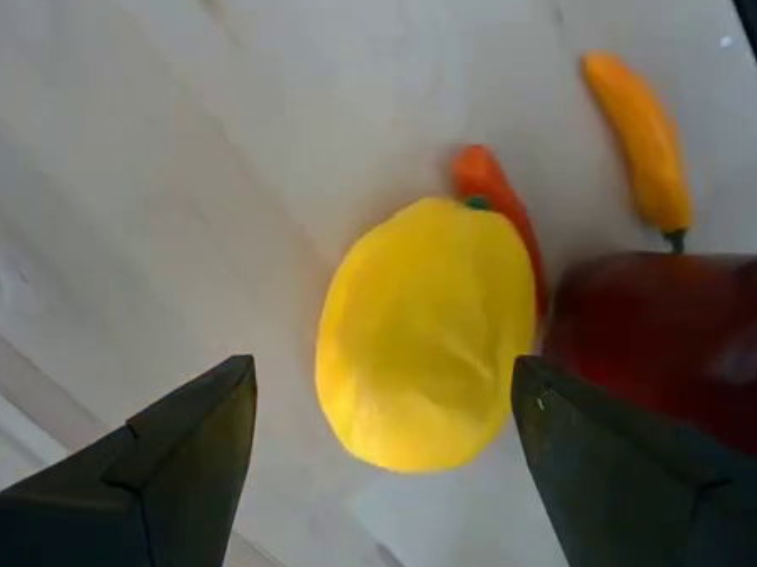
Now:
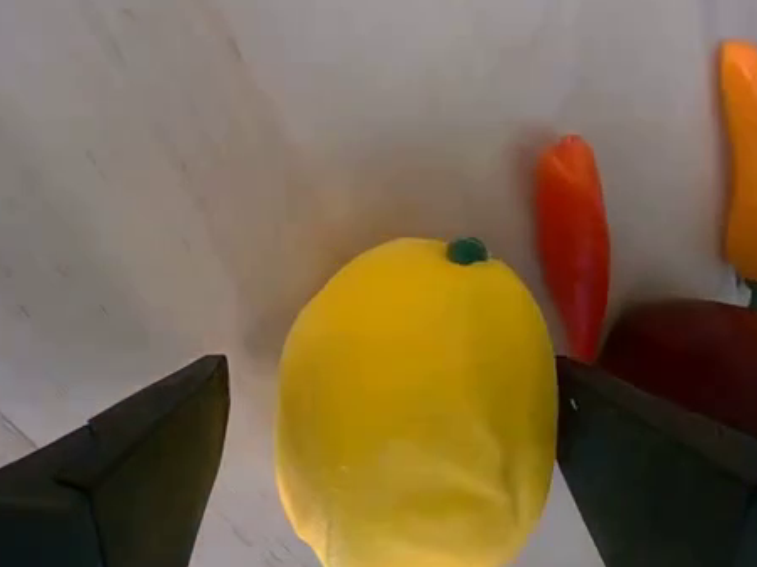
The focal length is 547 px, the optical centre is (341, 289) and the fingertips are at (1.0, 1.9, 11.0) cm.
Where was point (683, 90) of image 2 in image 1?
[562, 93]
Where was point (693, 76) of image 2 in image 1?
[567, 82]
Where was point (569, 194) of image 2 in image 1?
[483, 192]
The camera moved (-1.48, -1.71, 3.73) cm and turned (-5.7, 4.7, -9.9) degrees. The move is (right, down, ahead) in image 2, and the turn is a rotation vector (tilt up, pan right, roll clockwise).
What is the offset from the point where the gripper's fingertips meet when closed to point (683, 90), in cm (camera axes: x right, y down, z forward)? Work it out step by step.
In image 1: (562, 93)
Lens distortion: small
With the camera's turn undone = (562, 93) rotated by (5.7, -4.7, 9.9) degrees = (554, 75)
Disparity in x = 554 - 683 = -129 px
Pixels from centre = 554 - 341 = 213 px
Depth = (focal length * move right - pixels from centre * move ahead) / disparity = (547 * (-1.48) - 213 * 3.73) / (-129) = (-809.56 - 794.49) / (-129) = -1604.05 / (-129) = 12.4 cm
Right of the camera ~ 7.9 cm
Down from the camera ~ -4.6 cm
Offset = (right, down, depth) - fingertips = (7.9, -4.6, 12.4) - (1.0, 1.9, 11.0) = (6.9, -6.5, 1.4) cm
Between the fingers? no
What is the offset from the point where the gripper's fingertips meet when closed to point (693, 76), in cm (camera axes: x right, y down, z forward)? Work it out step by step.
In image 1: (567, 82)
Lens distortion: small
With the camera's turn undone = (567, 82) rotated by (5.7, -4.7, 9.9) degrees = (561, 65)
Disparity in x = 561 - 693 = -132 px
Pixels from centre = 561 - 341 = 220 px
Depth = (focal length * move right - pixels from centre * move ahead) / disparity = (547 * (-1.48) - 220 * 3.73) / (-132) = (-809.56 - 820.6) / (-132) = -1630.16 / (-132) = 12.3 cm
Right of the camera = (x - centre x) * depth / focal length = (693 - 341) * 12.3 / 547 = 7.9 cm
Down from the camera = (y - centre y) * depth / focal length = (76 - 289) * 12.3 / 547 = -4.8 cm
Offset = (right, down, depth) - fingertips = (7.9, -4.8, 12.3) - (1.0, 1.9, 11.0) = (6.9, -6.7, 1.3) cm
Between the fingers? no
